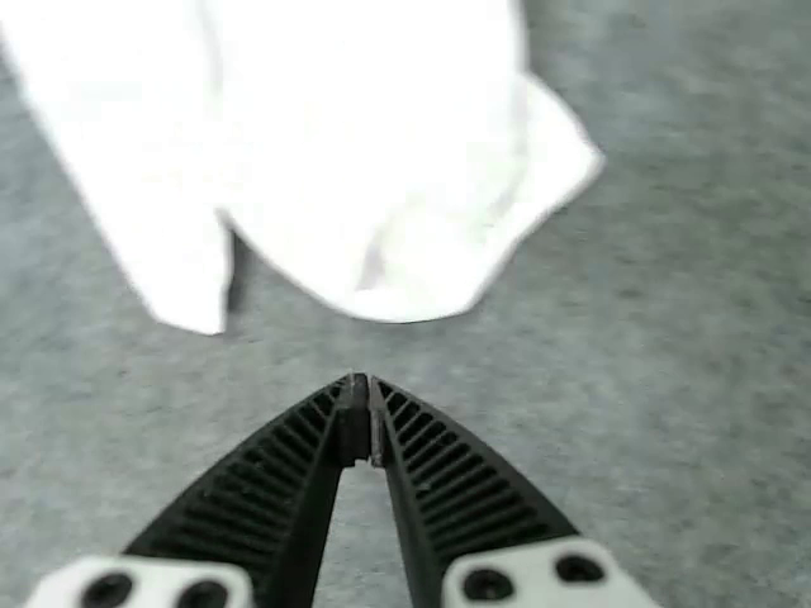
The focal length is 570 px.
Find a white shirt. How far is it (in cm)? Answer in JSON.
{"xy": [344, 152], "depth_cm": 22.0}
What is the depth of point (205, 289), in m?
0.23
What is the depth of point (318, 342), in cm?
24.0
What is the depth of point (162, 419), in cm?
25.1
